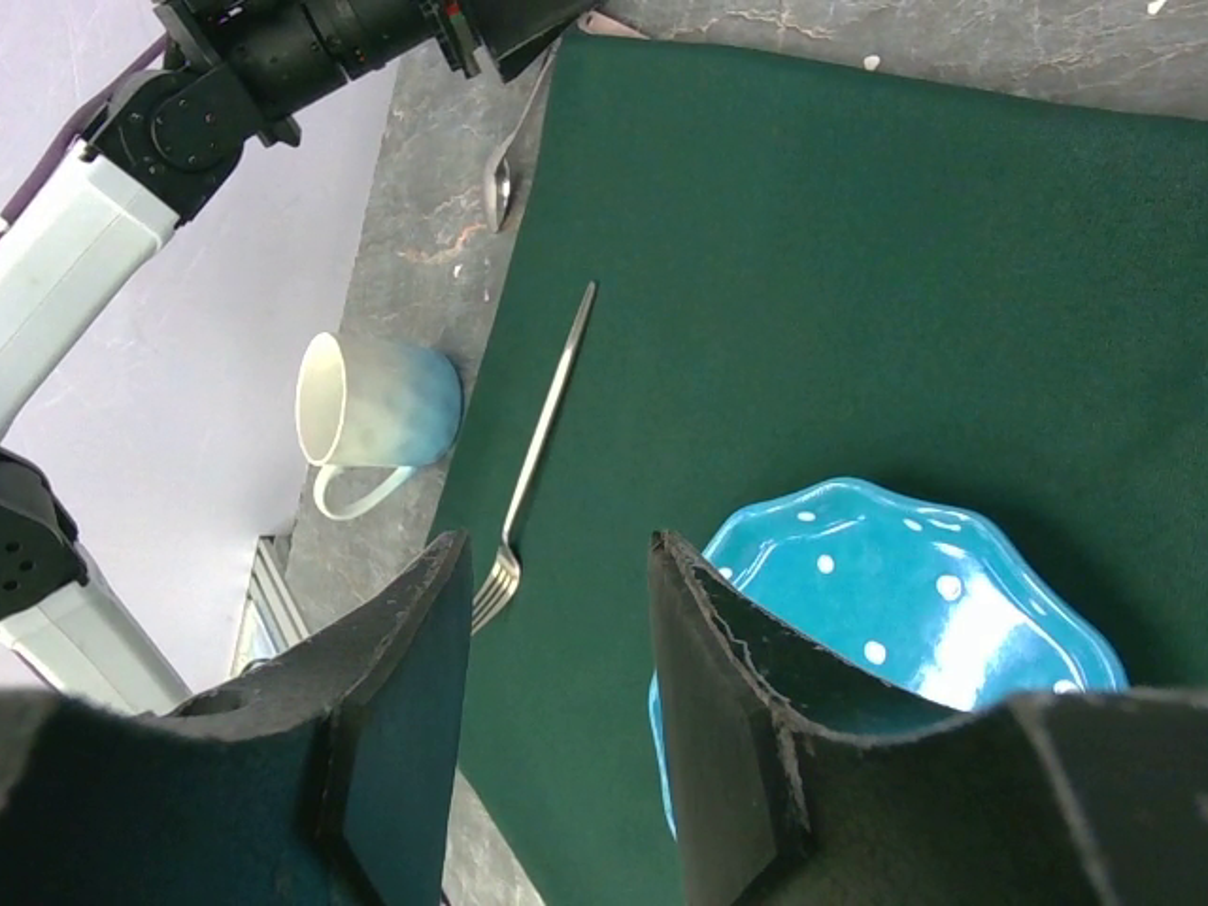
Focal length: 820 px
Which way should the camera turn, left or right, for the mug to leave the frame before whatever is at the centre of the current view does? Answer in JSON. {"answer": "right"}
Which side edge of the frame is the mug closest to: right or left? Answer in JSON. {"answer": "left"}
